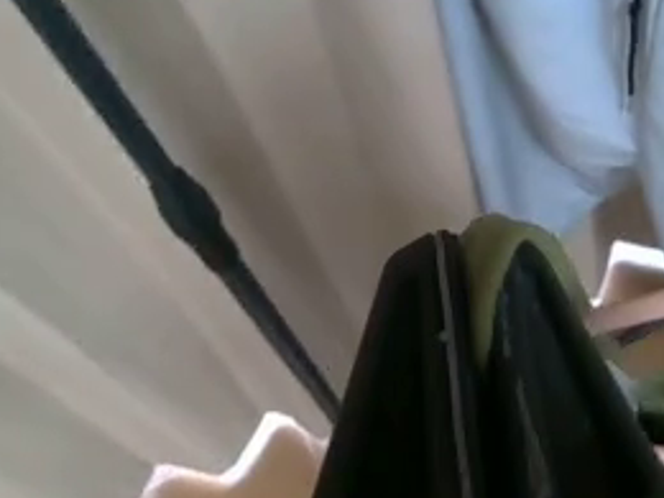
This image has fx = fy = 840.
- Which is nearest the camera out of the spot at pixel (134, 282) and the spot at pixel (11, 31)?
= spot at pixel (11, 31)
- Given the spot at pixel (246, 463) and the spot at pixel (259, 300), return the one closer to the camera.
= spot at pixel (259, 300)
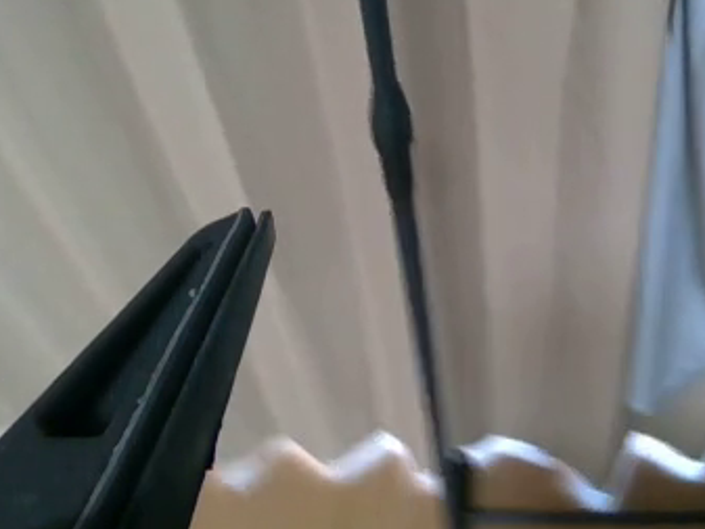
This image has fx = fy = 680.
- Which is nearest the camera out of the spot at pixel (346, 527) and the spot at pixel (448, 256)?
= spot at pixel (448, 256)
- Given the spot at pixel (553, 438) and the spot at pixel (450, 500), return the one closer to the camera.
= spot at pixel (450, 500)
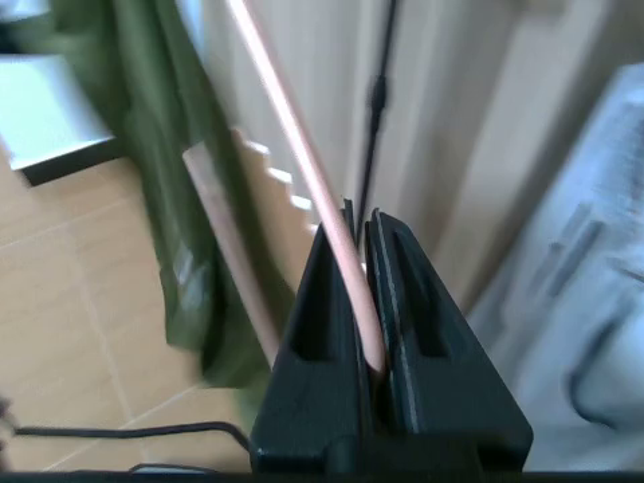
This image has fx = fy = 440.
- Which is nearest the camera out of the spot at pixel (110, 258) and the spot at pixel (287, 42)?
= spot at pixel (287, 42)
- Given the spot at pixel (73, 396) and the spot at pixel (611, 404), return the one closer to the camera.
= spot at pixel (611, 404)
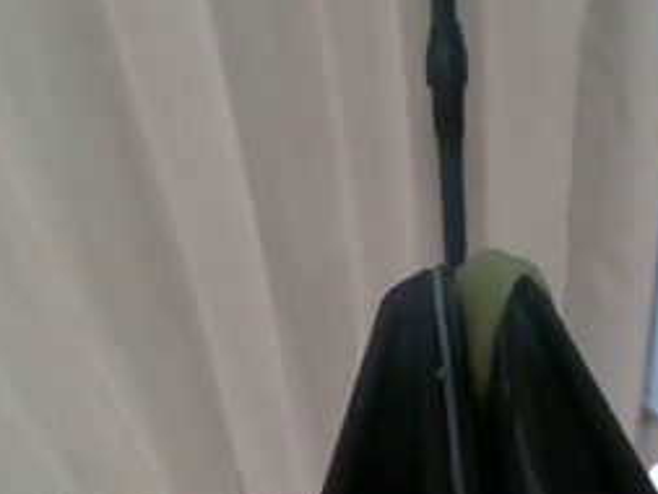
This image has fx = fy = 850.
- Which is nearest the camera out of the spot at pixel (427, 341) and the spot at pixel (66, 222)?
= spot at pixel (427, 341)
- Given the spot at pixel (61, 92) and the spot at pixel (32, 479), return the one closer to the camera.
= spot at pixel (61, 92)
